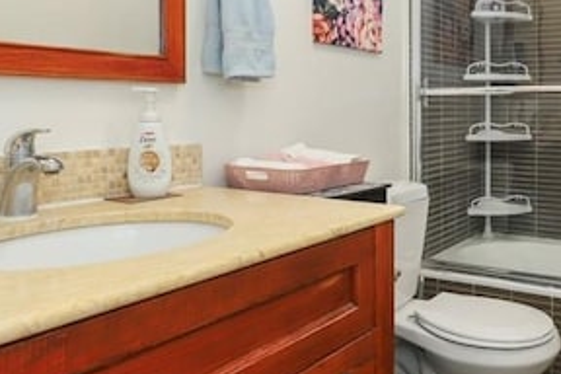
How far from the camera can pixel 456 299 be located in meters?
2.03

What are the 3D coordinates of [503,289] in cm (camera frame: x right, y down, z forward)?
(86, 39, 228)

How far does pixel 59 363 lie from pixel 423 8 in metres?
2.24

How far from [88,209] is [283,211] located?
0.39m

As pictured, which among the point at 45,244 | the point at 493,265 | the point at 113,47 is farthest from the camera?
the point at 493,265

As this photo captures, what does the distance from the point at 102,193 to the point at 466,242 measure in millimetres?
1905

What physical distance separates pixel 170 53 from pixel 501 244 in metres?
2.00

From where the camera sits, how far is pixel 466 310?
6.24ft

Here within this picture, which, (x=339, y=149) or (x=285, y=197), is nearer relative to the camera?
(x=285, y=197)

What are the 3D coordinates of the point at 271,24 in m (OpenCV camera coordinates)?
(-0.02, -0.45, 1.64)

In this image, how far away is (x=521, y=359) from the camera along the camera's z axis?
1665 mm

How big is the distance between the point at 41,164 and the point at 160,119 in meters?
0.33

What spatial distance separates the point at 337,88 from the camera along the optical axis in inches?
83.0

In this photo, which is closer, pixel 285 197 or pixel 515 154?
pixel 285 197

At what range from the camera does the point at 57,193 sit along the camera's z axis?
1317 mm

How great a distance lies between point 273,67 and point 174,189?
0.42 m

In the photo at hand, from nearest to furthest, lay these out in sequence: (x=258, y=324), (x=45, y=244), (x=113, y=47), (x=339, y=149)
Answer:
(x=258, y=324)
(x=45, y=244)
(x=113, y=47)
(x=339, y=149)

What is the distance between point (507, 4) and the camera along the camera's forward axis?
2747 mm

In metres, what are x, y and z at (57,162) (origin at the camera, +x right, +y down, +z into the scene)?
(-0.40, -0.05, 1.20)

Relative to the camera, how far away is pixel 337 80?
2.10 m

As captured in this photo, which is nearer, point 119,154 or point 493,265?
point 119,154

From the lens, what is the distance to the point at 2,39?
3.99 feet

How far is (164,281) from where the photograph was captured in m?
0.76
